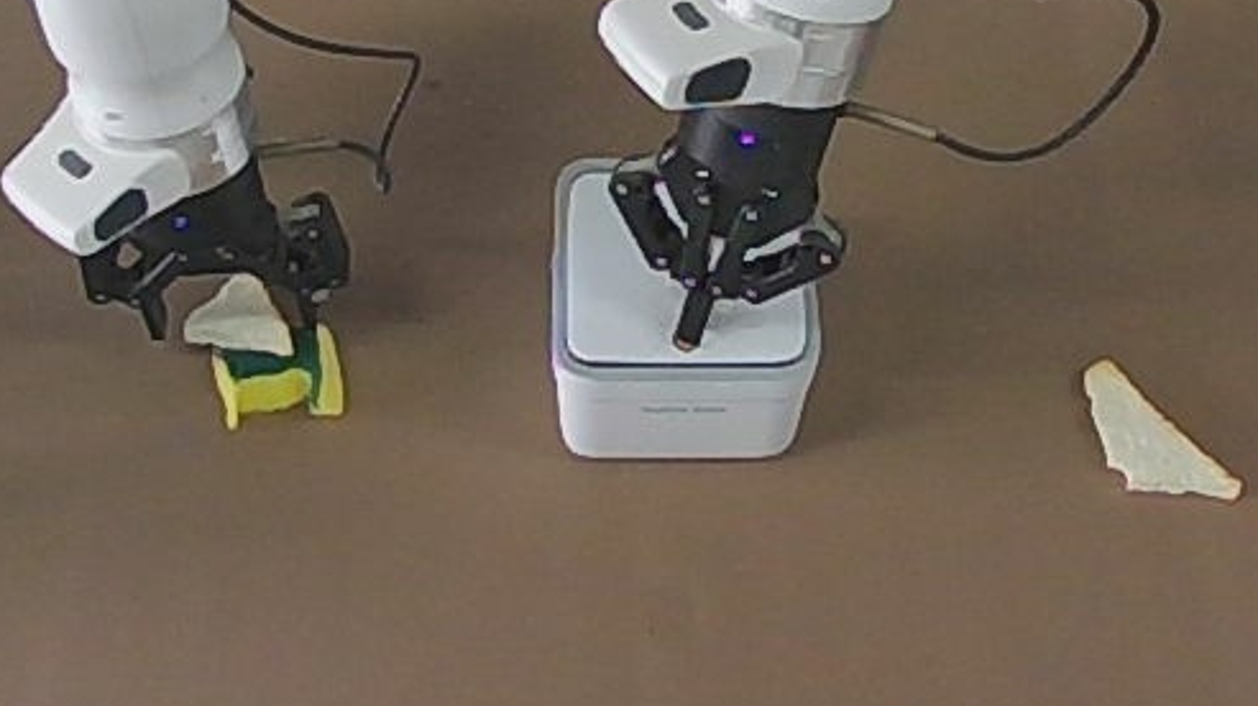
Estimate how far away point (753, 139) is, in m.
0.744
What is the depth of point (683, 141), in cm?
77.5
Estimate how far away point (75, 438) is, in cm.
95.6
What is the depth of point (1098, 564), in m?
0.922
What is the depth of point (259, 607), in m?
0.898
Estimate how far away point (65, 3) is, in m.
0.718
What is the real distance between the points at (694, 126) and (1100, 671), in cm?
40.1
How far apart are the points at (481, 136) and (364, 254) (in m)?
0.123
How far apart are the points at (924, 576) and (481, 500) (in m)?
0.265
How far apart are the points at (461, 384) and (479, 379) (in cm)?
1.2
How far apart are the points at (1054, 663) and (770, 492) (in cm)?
18.7
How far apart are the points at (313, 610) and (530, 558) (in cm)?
12.7
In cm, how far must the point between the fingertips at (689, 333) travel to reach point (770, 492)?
14.0
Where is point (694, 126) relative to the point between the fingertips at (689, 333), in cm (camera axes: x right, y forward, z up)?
-0.1, -10.2, 11.0
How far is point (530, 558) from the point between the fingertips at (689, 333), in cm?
17.3
